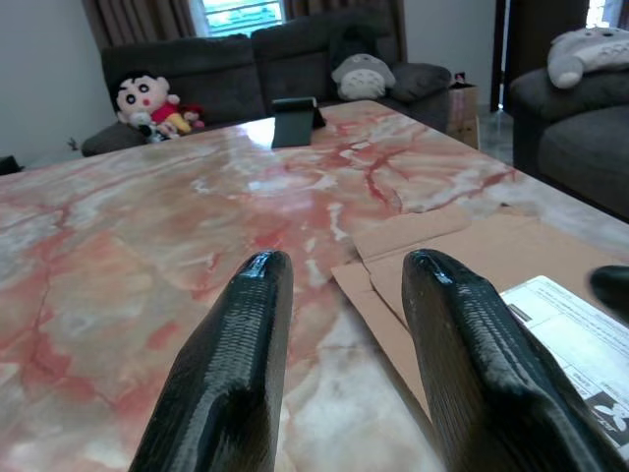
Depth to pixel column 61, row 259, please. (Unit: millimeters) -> 419mm
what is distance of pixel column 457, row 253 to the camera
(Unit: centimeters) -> 31.0cm
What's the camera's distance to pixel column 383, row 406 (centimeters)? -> 20.7cm
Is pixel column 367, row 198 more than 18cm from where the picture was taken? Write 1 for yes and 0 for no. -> 1
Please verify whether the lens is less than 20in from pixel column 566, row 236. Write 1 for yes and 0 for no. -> 1
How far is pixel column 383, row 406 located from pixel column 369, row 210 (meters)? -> 0.223m
